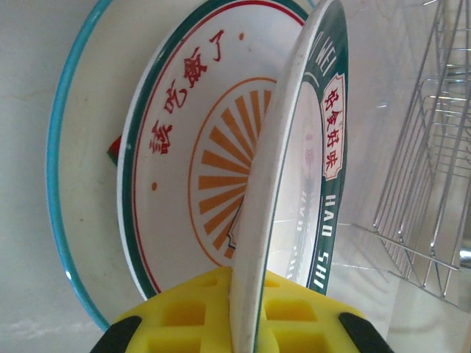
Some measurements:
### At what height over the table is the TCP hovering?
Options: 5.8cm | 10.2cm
5.8cm

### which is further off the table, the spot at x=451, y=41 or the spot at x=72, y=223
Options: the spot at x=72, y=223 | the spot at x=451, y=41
the spot at x=451, y=41

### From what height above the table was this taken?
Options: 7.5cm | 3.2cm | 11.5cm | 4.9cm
11.5cm

